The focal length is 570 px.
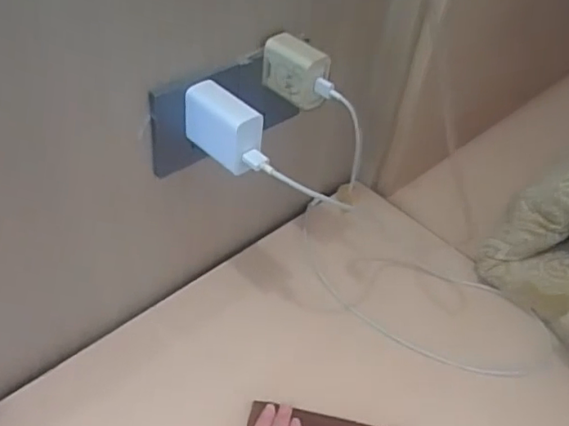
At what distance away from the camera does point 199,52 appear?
44.2 cm

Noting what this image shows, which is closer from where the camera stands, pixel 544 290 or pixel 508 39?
pixel 544 290

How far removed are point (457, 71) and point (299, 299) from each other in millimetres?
803

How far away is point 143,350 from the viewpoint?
0.55 metres

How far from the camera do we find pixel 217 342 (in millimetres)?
572

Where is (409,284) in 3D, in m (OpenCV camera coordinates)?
(0.139, 0.079, 0.633)

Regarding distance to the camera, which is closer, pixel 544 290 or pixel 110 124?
pixel 110 124

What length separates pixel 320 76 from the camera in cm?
48.0

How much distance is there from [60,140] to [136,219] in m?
0.11

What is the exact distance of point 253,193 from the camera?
613mm

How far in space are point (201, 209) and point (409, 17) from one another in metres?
0.30

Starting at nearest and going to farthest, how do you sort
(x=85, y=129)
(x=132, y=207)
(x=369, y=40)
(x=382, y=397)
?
1. (x=85, y=129)
2. (x=132, y=207)
3. (x=382, y=397)
4. (x=369, y=40)

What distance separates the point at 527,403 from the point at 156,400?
0.34m

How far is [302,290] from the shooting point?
0.62 m

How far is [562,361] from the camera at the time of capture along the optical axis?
0.58 m

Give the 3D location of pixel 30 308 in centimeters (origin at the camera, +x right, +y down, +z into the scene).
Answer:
(-21.1, 8.0, 47.4)

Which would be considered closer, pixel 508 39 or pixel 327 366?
pixel 327 366

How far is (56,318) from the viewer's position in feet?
1.63

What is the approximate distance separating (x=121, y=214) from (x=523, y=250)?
407 millimetres

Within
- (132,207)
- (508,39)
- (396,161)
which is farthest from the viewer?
(508,39)

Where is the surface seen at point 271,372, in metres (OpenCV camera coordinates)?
(-0.012, 0.158, 0.562)

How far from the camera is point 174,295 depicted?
1.951 ft

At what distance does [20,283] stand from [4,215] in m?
0.07
